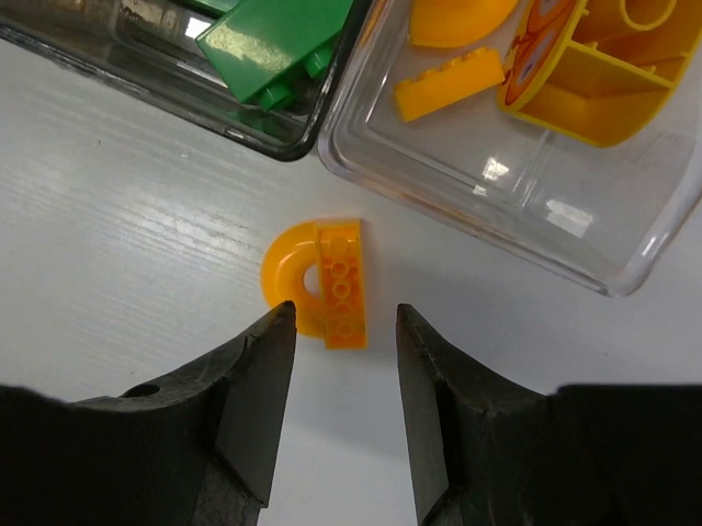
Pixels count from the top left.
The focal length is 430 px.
Sideways, where's the curved orange lego near [442, 22] compared to the fingertips?
1. left 0.030 m 2. right 0.030 m

2

Give me the depth of the curved orange lego near [442, 22].
1. 0.089 m 2. 0.188 m 3. 0.273 m 4. 0.129 m

4

